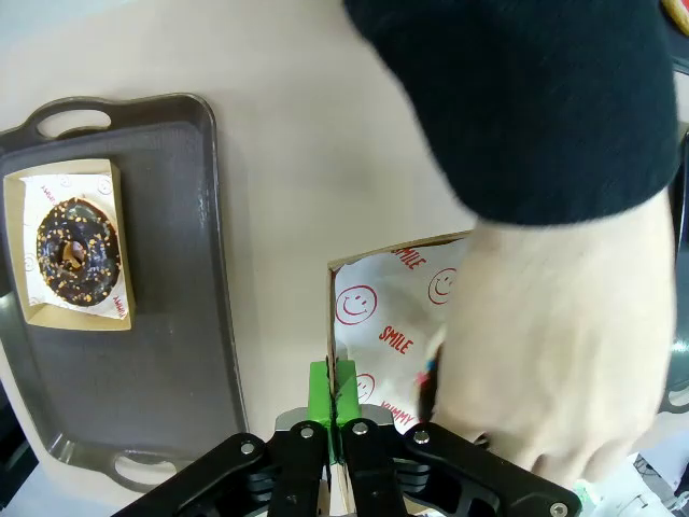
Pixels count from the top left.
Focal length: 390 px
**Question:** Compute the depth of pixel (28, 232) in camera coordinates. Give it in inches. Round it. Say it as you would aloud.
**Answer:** Eleven inches

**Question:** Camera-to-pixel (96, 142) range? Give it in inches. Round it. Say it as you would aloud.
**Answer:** Eleven inches

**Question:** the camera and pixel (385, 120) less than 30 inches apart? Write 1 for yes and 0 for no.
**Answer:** 1

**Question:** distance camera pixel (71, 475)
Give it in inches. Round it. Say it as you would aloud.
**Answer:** Fifteen inches

